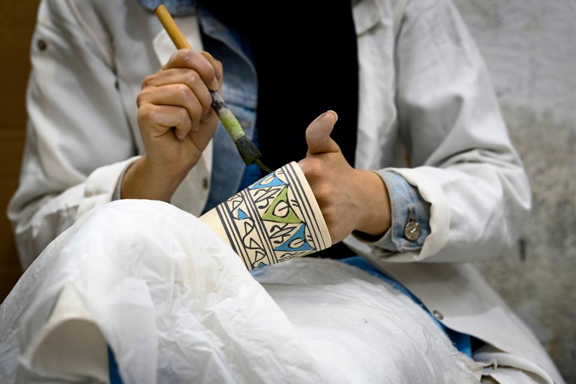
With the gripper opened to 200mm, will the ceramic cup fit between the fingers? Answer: yes
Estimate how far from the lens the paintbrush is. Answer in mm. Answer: Roughly 701mm from the viewpoint.
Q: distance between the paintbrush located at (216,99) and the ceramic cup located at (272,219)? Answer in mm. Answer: Around 139mm, point to point.
